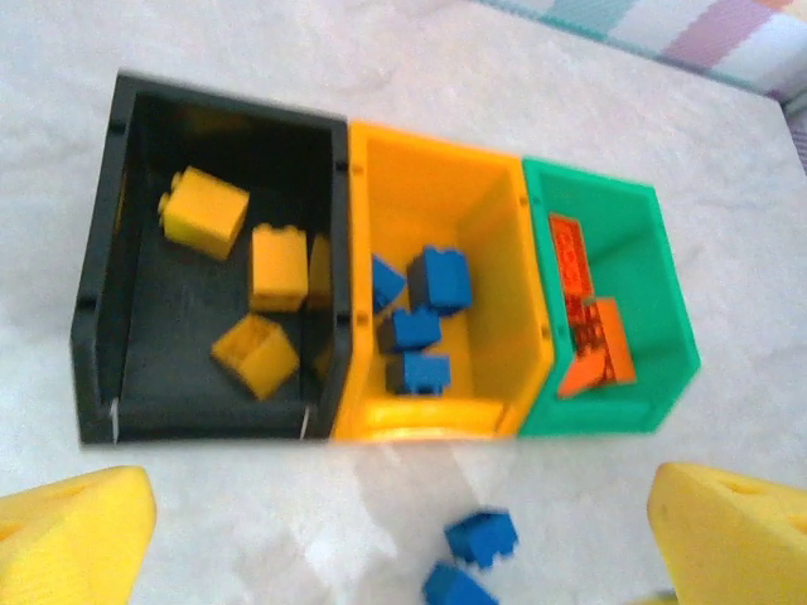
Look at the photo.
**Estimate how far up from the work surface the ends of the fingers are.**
21.5 cm

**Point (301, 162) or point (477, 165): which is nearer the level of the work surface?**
point (301, 162)

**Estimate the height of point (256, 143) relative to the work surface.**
5.5 cm

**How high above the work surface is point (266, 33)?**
0.0 cm

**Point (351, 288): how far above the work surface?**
7.9 cm

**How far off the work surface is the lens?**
30.7 cm

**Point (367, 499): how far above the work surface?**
0.0 cm

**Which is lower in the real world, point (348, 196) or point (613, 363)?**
point (613, 363)

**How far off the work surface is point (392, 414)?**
4.6 cm

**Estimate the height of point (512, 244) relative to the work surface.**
6.7 cm

